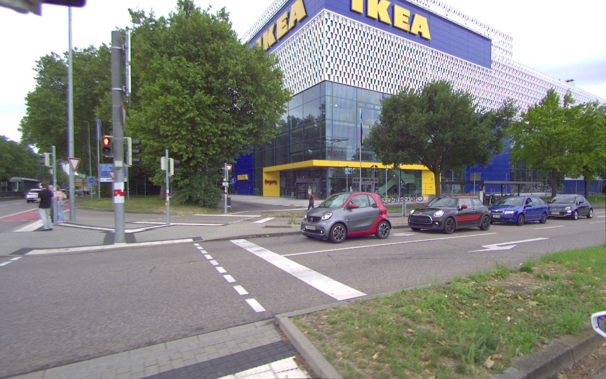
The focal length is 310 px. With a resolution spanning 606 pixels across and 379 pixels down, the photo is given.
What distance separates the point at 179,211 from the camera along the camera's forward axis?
2238 centimetres

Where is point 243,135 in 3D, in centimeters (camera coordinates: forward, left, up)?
(2668, 527, 464)

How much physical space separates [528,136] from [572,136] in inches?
167

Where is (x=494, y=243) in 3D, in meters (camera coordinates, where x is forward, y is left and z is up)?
(9.10, -5.54, -1.44)

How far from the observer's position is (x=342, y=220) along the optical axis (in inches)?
371

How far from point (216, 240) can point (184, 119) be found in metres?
15.2

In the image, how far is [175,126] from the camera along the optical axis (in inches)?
915

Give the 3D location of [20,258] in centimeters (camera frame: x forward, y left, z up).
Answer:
(715, 656, -147)

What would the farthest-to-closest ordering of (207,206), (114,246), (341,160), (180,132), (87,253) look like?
(341,160) > (207,206) > (180,132) > (114,246) > (87,253)

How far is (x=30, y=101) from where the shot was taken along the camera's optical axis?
34.9 m

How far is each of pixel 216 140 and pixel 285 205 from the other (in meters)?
10.1

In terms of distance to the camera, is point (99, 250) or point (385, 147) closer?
point (99, 250)

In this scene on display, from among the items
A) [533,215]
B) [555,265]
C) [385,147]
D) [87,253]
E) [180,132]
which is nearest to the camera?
[555,265]

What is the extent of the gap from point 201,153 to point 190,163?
227 centimetres

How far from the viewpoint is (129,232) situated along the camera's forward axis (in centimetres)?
1181

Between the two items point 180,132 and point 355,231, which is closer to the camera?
point 355,231

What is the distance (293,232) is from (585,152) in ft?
148

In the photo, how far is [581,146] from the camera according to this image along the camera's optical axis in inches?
1684

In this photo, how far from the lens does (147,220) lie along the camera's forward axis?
53.4 ft

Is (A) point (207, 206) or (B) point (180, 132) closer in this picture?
(B) point (180, 132)

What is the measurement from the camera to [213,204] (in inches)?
1073

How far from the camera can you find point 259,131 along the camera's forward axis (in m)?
28.3

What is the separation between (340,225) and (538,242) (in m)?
5.92
